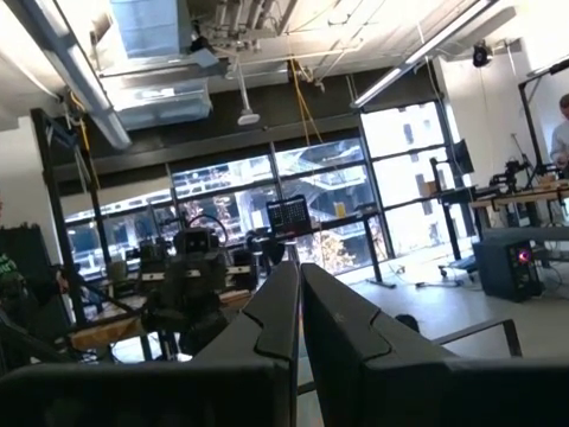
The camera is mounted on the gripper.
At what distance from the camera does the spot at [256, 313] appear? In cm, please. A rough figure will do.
8 centimetres

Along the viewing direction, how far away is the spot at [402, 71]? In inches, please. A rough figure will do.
201 inches

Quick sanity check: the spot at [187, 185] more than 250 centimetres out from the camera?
Yes

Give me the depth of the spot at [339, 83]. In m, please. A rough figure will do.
5.37 metres

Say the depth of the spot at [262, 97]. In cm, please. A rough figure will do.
524 centimetres

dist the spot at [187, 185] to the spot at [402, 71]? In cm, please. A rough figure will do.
321 centimetres

